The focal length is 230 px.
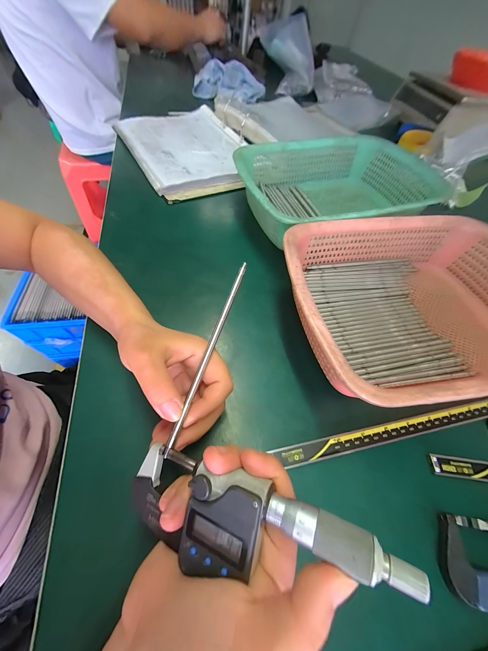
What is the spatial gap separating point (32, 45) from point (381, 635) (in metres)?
1.287

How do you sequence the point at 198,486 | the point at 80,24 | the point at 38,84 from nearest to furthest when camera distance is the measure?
1. the point at 198,486
2. the point at 80,24
3. the point at 38,84

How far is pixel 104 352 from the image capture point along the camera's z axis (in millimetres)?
238

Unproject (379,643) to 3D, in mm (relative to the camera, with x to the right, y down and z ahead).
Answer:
(96, 224, 160)

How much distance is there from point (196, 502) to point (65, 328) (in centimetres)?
84.8

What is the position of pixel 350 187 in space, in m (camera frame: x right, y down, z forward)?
(0.217, -0.280, 0.464)

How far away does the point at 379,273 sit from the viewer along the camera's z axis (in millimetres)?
321

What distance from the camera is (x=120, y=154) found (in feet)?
1.709

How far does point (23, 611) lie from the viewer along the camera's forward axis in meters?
0.239

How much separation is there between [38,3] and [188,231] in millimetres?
670

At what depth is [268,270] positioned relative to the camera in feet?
1.100

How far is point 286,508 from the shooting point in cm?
11.7

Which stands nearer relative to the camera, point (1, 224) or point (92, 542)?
point (92, 542)

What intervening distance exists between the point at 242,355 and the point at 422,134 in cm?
67.2

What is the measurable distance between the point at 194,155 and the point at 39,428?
1.706ft

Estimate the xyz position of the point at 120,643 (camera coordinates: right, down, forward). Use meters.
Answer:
(-0.059, 0.151, 0.108)

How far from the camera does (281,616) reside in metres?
0.095

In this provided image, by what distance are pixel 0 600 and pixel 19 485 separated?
11.7 cm

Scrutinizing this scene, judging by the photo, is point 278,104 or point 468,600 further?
point 278,104

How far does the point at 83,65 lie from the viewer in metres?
0.681

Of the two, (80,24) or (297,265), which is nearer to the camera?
(297,265)

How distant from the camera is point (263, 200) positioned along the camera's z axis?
296 mm

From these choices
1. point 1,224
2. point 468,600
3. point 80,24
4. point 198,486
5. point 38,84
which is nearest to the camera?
point 198,486
